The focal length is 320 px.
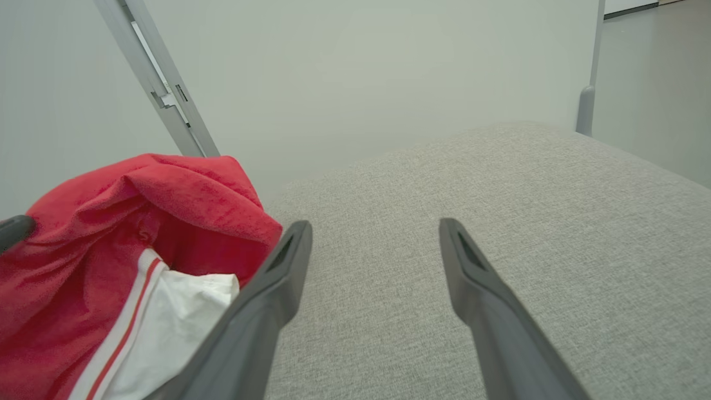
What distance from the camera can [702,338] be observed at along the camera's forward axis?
156 mm

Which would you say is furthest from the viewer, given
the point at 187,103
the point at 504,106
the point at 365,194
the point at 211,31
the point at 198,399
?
the point at 504,106

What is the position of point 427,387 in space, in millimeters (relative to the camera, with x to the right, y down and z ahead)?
(39, 103, 171)

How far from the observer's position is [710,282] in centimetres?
17.9

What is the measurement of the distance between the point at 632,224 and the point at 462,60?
23.24 inches

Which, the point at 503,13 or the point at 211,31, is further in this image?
the point at 503,13

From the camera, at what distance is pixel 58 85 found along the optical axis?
608mm

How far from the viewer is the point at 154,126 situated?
0.676 meters

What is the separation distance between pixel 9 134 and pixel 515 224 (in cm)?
92.6

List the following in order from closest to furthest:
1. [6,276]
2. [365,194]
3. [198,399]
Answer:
[198,399], [6,276], [365,194]

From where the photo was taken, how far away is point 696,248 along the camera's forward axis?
200 mm

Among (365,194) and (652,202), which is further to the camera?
(365,194)

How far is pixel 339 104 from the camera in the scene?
71.6cm

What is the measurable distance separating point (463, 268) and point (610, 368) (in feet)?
0.467

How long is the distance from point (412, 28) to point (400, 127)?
0.213 metres

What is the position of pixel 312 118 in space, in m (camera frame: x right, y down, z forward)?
(-0.097, -0.182, 0.722)

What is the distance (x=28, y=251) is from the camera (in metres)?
0.174

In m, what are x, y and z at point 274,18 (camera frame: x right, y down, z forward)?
(-0.157, -0.351, 0.618)

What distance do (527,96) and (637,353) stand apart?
76.7 centimetres

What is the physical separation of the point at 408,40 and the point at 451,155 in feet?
1.311

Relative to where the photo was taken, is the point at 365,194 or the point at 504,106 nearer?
the point at 365,194

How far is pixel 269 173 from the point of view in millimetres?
767

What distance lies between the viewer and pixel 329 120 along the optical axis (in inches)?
28.71
